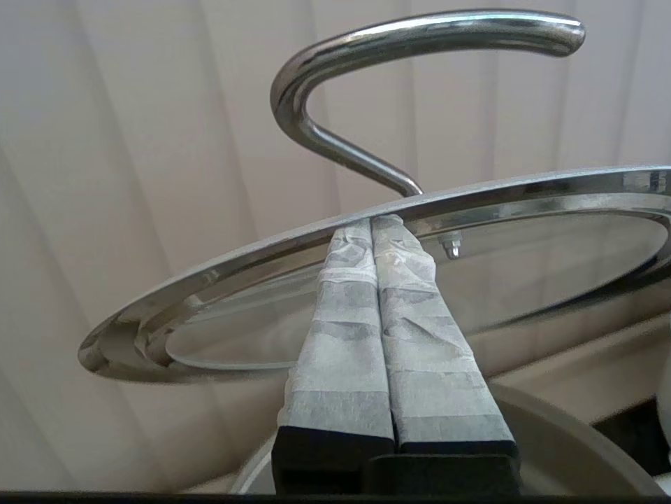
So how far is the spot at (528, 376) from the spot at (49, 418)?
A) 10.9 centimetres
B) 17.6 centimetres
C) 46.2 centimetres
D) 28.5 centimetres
C
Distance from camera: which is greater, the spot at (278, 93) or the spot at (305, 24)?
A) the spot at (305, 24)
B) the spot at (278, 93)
A
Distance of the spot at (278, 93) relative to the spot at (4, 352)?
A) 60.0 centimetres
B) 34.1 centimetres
B
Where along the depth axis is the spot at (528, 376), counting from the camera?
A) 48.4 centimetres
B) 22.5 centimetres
A
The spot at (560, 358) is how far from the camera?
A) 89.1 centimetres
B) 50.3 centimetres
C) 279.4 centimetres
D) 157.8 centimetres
B
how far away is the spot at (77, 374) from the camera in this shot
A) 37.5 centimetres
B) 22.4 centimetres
A
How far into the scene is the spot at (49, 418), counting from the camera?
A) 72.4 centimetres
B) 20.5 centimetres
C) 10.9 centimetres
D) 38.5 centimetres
D
